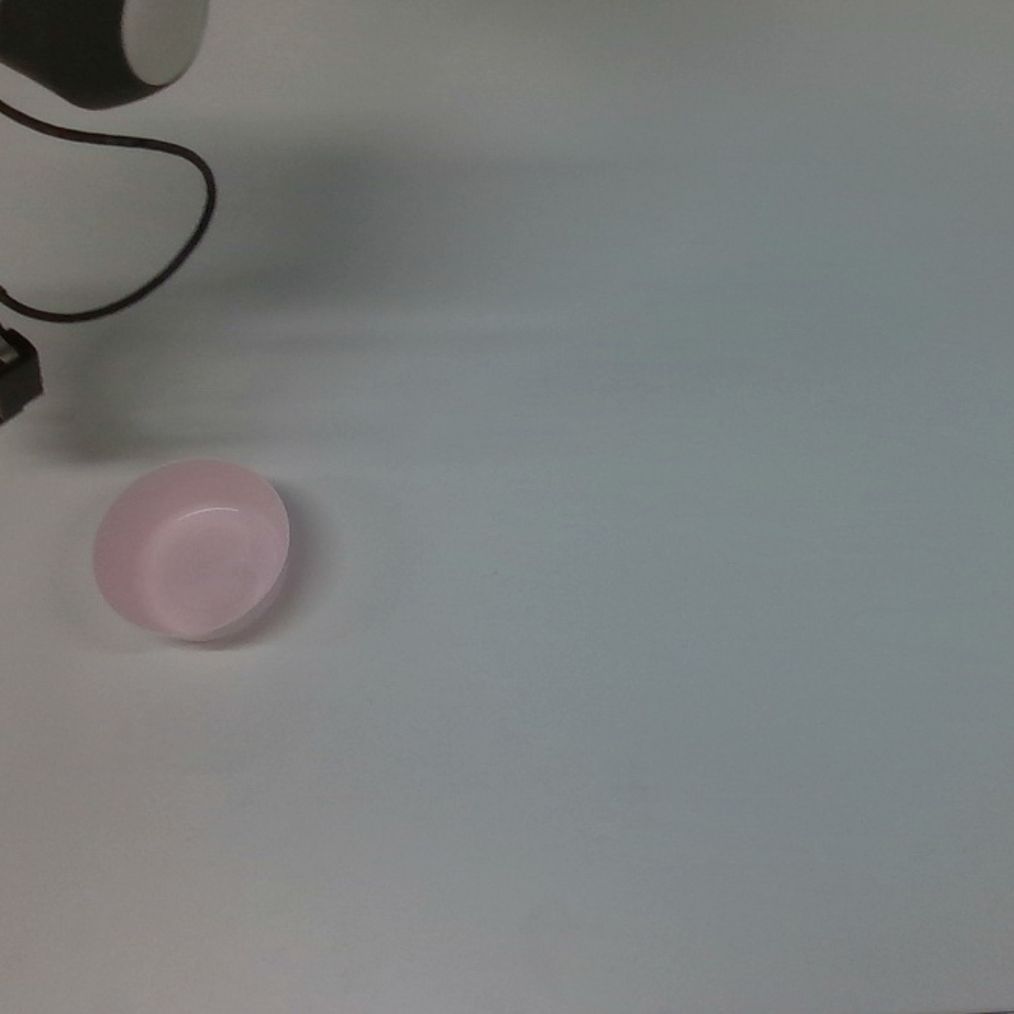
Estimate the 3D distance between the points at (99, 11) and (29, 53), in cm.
4.2
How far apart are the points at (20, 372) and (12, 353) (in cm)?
2.3
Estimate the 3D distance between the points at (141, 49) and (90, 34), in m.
0.023
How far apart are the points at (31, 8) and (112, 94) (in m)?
0.051
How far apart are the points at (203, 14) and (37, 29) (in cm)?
7.7
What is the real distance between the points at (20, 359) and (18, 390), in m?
0.045
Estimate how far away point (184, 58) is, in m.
0.647
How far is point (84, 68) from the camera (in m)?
0.613
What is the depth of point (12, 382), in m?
0.756
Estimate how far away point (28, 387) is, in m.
0.784
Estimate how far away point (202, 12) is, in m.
0.649
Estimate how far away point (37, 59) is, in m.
0.610
